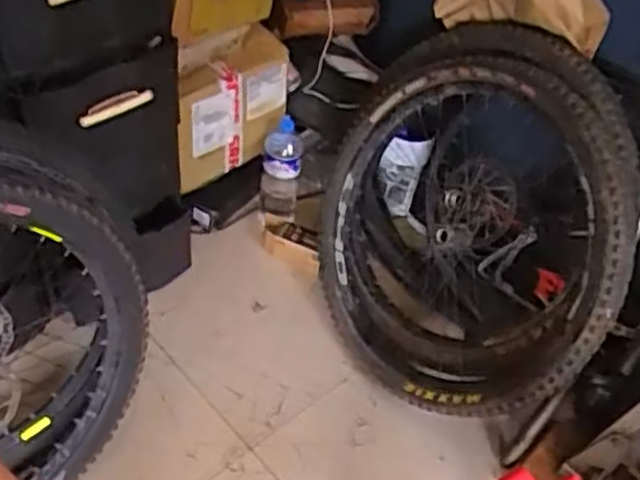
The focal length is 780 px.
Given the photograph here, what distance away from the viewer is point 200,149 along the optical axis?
5.269 ft

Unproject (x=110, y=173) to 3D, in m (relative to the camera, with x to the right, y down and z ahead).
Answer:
(-0.365, -0.115, 1.344)

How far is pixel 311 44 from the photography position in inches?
64.14

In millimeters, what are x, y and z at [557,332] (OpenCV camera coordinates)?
(391, 154, 1322)

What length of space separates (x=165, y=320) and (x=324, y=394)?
0.38 m

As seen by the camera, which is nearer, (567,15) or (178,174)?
(567,15)

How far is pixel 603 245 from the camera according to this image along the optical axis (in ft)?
4.07

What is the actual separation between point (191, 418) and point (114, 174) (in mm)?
495

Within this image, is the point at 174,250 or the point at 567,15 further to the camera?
the point at 174,250

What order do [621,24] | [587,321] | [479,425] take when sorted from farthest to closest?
1. [479,425]
2. [621,24]
3. [587,321]

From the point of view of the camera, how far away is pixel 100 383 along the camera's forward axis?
132.3 centimetres

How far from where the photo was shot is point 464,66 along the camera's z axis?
1.40m

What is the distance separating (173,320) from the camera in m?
1.64

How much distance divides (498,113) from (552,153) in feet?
0.48

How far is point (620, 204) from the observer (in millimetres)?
1251

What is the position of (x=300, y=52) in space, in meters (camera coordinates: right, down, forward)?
(-0.043, -0.386, 1.637)

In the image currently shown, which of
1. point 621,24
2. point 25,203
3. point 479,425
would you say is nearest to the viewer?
point 25,203

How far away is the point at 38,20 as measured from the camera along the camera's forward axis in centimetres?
114.1

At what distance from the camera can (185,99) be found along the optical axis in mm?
1477

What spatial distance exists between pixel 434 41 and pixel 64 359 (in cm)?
89.5

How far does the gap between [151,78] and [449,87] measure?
1.748ft

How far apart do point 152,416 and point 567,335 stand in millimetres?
773

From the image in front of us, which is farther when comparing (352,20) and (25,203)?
(352,20)
